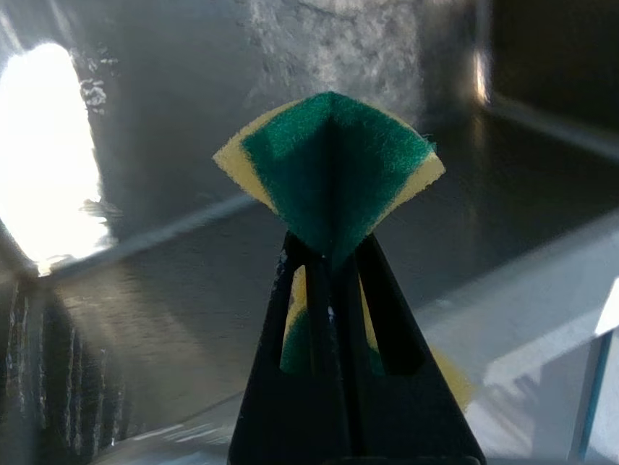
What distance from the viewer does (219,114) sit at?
0.411 m

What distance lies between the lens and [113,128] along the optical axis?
0.380 m

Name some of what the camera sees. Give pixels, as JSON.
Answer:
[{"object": "yellow-green sponge", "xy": [329, 172]}]

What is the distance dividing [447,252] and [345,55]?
0.210 metres

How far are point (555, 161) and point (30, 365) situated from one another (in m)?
0.444

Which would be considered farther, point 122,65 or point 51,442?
point 122,65

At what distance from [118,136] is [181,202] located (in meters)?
0.077

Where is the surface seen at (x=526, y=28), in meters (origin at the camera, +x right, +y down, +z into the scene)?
(0.192, -0.181, 0.431)

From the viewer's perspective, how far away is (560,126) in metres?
0.433

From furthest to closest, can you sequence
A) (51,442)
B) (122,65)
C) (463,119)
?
(463,119)
(122,65)
(51,442)

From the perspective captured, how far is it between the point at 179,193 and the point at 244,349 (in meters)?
0.175

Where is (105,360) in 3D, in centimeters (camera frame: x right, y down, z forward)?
(-14.3, 9.0, 32.1)

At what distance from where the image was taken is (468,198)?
0.394 m

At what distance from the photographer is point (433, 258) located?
0.344 meters

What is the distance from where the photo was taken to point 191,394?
28.6 centimetres

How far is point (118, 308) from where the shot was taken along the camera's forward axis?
0.361 meters

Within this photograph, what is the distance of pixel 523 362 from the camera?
361 mm

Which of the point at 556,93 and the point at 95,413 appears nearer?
the point at 95,413
